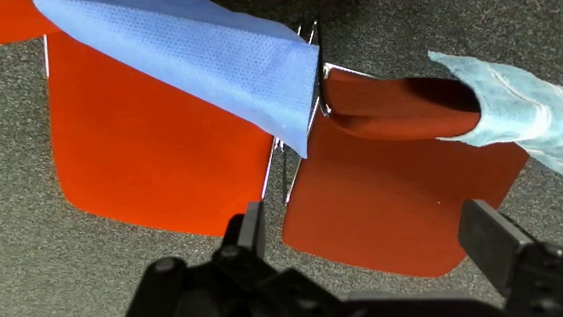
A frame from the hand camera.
Need to know if the spot at (243, 30) is further from the camera than the spot at (3, 271).
no

The spot at (3, 271) is how far from the spot at (116, 89)?
approx 1396 mm

Distance of the spot at (65, 93) relative to the spot at (243, 30)?
They're about 513 mm apart.

Any idea how far the spot at (22, 309) is from the spot at (170, 169)?
~1516 mm

How far does the camera sit from the spot at (22, 309)?
Close to 1682 mm.

